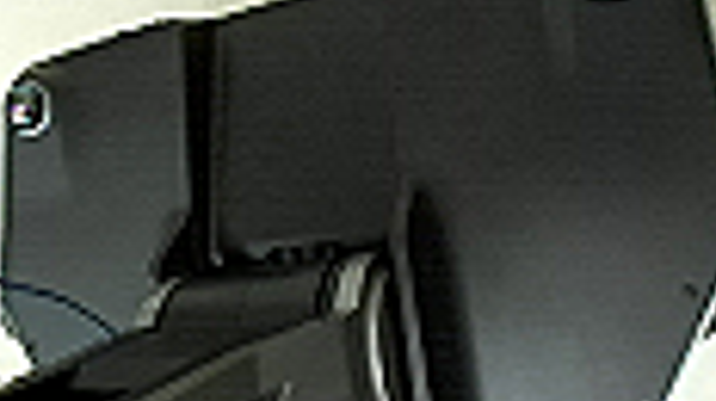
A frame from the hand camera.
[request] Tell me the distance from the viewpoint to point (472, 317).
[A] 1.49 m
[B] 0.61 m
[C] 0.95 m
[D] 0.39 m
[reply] D
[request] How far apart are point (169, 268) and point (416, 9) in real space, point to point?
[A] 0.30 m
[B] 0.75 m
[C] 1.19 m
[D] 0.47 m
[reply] A
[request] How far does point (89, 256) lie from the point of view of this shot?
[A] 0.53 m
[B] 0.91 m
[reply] A
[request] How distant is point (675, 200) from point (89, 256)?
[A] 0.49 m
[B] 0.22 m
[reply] A
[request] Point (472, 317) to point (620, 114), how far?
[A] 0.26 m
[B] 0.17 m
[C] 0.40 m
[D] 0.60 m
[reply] B
